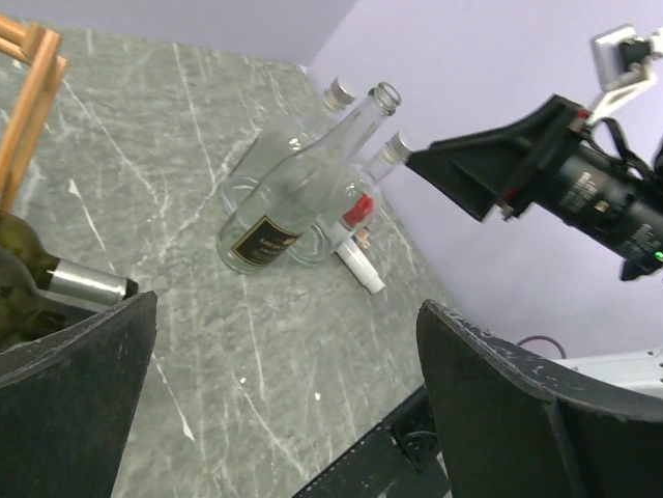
**Question:** Which lies at a shorter distance from the camera: point column 624, row 339 or point column 183, row 366? Answer in a sentence.
**Answer:** In this photo, of point column 624, row 339 and point column 183, row 366, the one closer to the camera is point column 183, row 366.

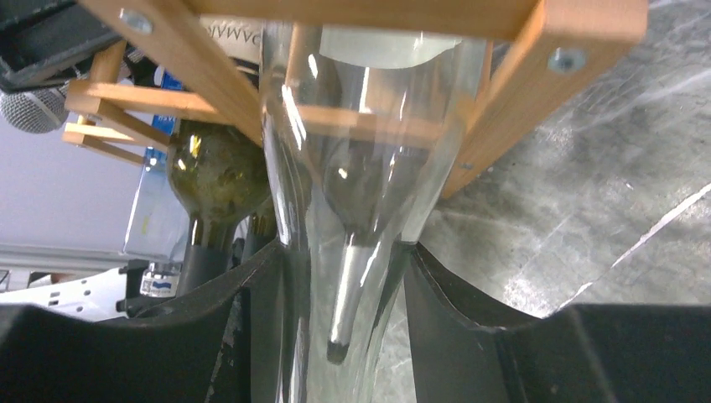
**Question:** Which lies at a shorter distance from the camera: point column 57, row 100 or point column 649, row 207? Answer in a sentence.
**Answer:** In this photo, of point column 57, row 100 and point column 649, row 207, the one closer to the camera is point column 649, row 207.

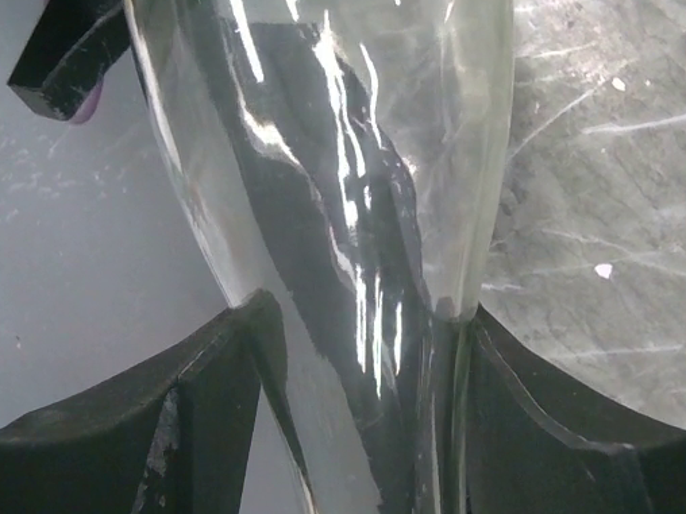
**Question:** Which lies at a shorter distance from the camera: point column 639, row 192 or point column 114, row 343? Answer in a sentence.
**Answer:** In this photo, of point column 639, row 192 and point column 114, row 343, the one closer to the camera is point column 639, row 192.

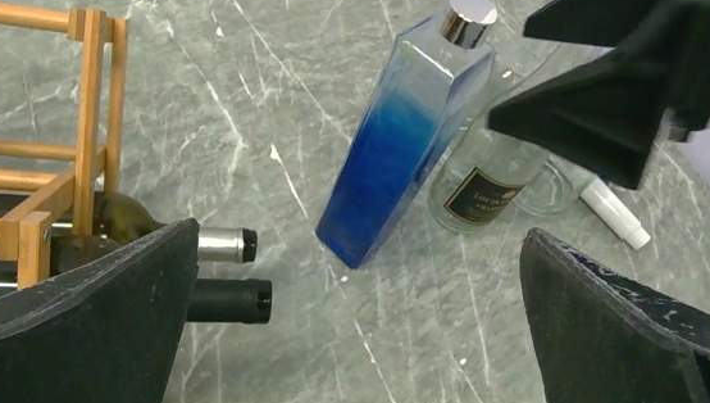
**Question:** Which lies at a shorter distance from the camera: point column 41, row 248 or point column 432, row 399? Answer in a sentence.
**Answer:** In this photo, of point column 41, row 248 and point column 432, row 399, the one closer to the camera is point column 41, row 248.

